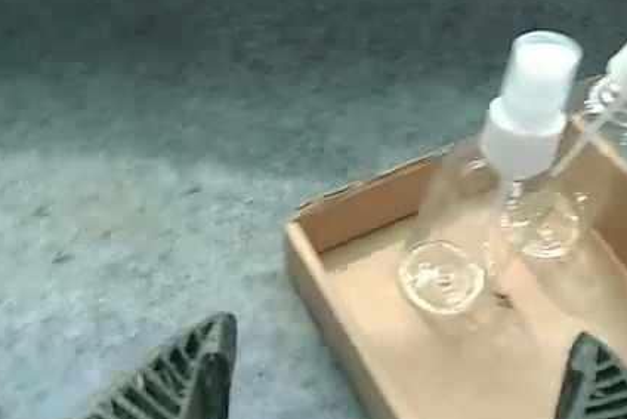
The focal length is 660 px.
- Pushing the white cap at (524, 126) from its right side in the image, would it travel toward the middle or the edge of the photo?
A: the edge B: the middle
- B
- A vertical line starts at the photo's centre and slides sideways. To reach a side edge without ever crossing the white cap at (524, 126), which way should it slide, left or right?
A: left B: right
- A
